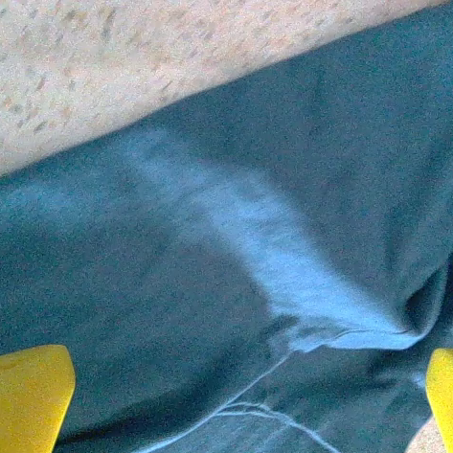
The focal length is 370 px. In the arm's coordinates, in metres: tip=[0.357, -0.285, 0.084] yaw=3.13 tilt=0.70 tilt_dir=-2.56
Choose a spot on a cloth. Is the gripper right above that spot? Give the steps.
Cloth: at (250, 263)
Going straight down, the gripper lands at: (151, 300)
Gap right in the image ~ 0.044 m
Gap up in the image ~ 0.011 m
Image right, in the arm's axes = (cos(yaw), sin(yaw)) = (cos(3.13), sin(3.13)) = (-1.000, 0.012)
Image up, in the arm's axes = (-sin(yaw), cos(yaw)) = (-0.012, -1.000)
Move = gap right * image right + gap up * image up = 0.044 * (-1.000, 0.012) + 0.011 * (-0.012, -1.000) = (-0.044, -0.010) m
Target = tip + move = (0.357, -0.285) + (-0.044, -0.010) = (0.313, -0.295) m
Distance to move = sqrt((-0.044)**2 + (-0.010)**2) = 0.045 m
Lined up (within 0.02 m)? 0.045 >= 0.02, so no
